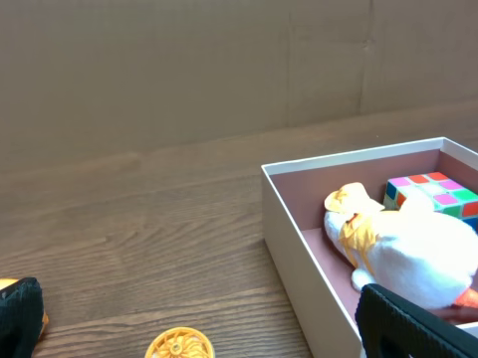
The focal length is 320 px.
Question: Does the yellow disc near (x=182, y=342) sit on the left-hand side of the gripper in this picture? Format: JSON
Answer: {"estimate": true}

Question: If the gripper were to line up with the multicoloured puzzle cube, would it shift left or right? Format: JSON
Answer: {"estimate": "right"}

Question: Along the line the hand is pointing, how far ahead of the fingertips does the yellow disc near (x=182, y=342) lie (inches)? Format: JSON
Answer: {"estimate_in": 3.6}

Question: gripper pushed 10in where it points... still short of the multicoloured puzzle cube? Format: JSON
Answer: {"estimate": false}

